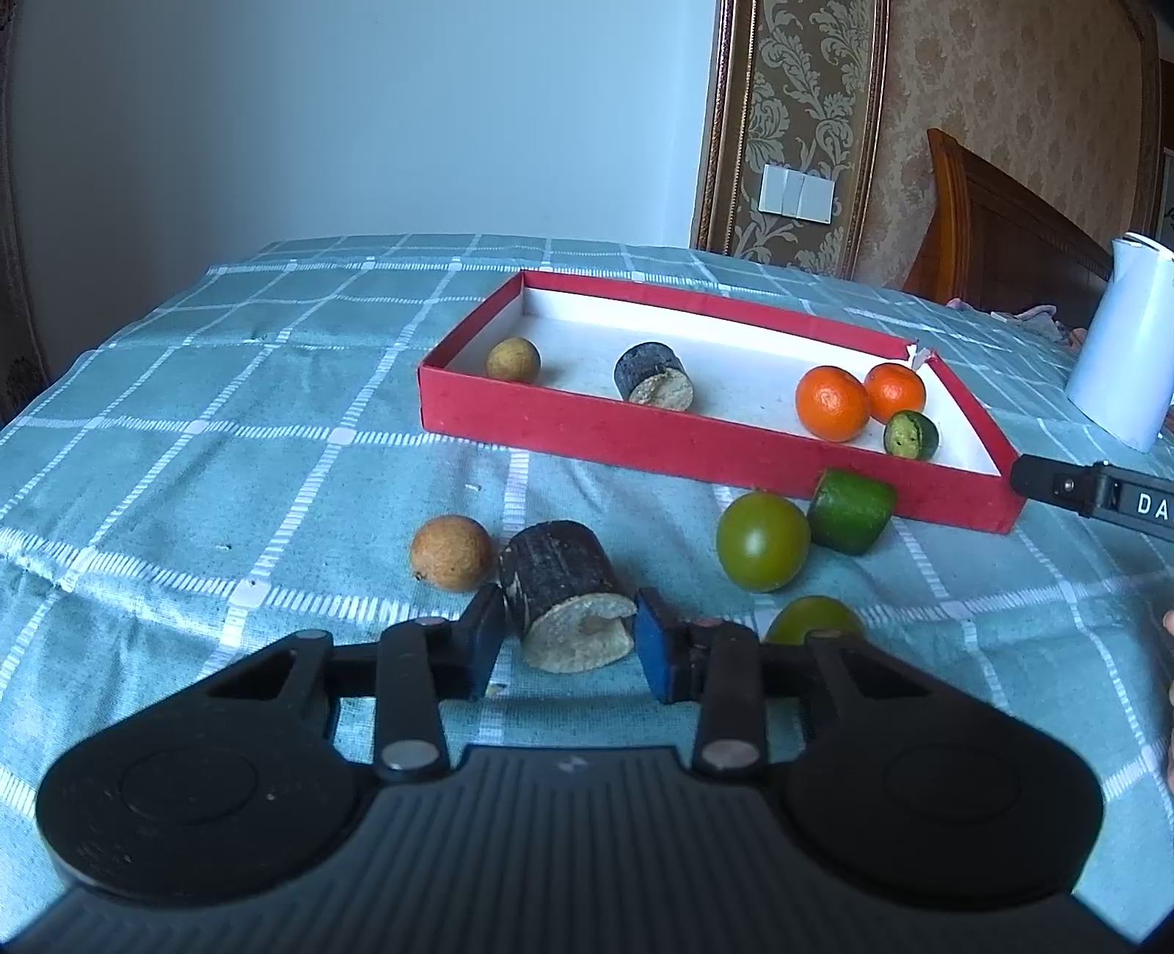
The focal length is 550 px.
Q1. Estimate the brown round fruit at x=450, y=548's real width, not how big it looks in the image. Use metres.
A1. 0.026

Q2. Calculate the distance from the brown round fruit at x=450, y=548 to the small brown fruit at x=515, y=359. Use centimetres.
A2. 13.4

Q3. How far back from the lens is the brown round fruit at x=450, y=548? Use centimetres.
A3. 16.8

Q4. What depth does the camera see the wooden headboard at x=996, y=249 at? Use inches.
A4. 40.1

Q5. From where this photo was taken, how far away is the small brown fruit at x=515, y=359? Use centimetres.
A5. 27.6

